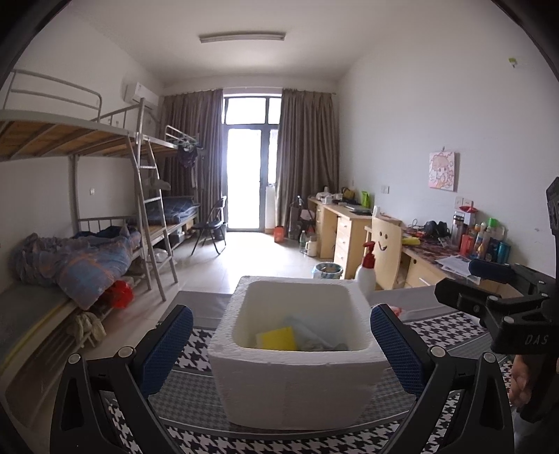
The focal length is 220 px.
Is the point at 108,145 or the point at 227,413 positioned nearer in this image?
the point at 227,413

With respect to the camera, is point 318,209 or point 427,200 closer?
point 427,200

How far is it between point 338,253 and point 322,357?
2.129 metres

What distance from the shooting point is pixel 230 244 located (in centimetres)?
334.3

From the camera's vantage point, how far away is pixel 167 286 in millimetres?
1973

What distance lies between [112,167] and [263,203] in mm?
2723

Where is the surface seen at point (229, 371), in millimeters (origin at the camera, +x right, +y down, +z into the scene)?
(-48, 120, 172)

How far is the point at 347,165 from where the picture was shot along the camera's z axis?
3260 mm

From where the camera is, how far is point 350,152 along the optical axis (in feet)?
10.196

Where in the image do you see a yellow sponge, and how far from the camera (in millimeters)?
(276,337), 279 millimeters

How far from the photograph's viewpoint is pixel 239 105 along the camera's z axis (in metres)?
3.415

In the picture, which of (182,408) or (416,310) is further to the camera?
(416,310)

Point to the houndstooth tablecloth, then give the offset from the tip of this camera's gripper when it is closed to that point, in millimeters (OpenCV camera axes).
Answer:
[195,352], offset (-165, 175, 222)

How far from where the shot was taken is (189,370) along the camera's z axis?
309mm

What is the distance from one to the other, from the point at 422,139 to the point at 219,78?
142.87 inches

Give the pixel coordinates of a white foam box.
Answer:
(293, 384)

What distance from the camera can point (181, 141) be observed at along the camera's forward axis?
2.500 meters

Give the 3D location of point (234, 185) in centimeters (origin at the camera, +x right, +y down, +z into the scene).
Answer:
(-86.1, -106.6, 383.8)

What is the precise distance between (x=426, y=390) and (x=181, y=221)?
3.223 metres

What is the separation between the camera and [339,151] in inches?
141.19
